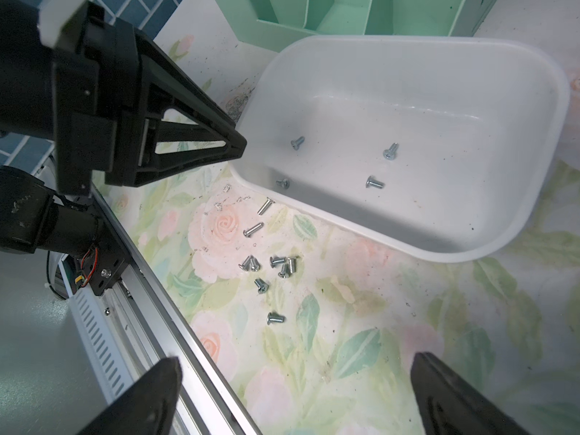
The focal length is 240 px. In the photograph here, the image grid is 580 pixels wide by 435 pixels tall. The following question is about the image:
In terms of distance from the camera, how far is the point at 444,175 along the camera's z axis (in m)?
0.23

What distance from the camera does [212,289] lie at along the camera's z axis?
289 millimetres

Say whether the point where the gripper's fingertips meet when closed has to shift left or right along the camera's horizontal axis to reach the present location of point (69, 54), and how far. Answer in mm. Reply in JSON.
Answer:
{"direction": "left", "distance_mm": 98}

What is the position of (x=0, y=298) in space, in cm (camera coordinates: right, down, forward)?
(-54.2, 14.1, 45.0)

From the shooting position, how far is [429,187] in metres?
0.23

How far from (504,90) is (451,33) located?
6.3 centimetres

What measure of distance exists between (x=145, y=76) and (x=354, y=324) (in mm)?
231

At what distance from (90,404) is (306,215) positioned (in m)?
0.35

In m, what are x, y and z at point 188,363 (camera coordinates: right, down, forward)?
(-0.115, 0.154, 0.272)

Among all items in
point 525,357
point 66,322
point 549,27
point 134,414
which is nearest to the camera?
point 134,414

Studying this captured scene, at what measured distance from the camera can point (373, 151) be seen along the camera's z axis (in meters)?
0.26

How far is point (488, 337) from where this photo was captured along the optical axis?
186mm

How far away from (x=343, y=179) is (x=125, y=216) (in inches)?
13.53

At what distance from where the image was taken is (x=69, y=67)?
108 millimetres

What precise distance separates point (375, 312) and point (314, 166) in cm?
15.8

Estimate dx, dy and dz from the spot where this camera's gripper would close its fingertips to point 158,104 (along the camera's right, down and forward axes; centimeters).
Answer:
(-7.7, -11.5, 5.2)

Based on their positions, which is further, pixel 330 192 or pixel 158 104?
pixel 330 192

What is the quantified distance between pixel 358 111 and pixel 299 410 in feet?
0.96

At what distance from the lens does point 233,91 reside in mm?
378

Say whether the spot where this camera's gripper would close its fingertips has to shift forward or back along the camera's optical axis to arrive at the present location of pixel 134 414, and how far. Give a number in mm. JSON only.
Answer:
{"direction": "back", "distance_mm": 27}

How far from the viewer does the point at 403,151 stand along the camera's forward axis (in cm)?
25.2

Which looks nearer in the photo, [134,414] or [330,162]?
[134,414]

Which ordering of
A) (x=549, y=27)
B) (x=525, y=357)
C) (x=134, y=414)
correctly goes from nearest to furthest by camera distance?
(x=134, y=414) → (x=525, y=357) → (x=549, y=27)

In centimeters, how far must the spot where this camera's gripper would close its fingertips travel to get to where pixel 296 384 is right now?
16.2

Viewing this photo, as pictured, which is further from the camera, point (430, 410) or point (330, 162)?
point (330, 162)

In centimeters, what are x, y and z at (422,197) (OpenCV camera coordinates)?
(12.5, -1.7, 23.2)

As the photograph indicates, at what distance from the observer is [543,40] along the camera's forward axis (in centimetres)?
23.7
